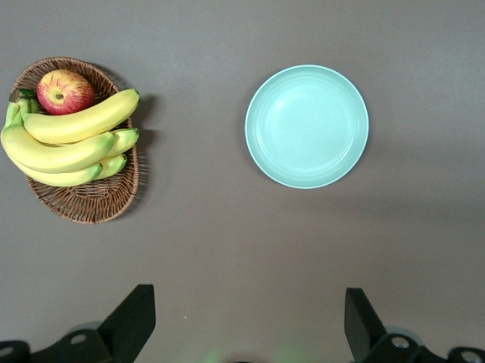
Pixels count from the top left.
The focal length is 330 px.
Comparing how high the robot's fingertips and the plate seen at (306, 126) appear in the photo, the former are lower.
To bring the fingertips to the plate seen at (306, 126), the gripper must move 71 mm to the right, 124 mm up and 395 mm forward.
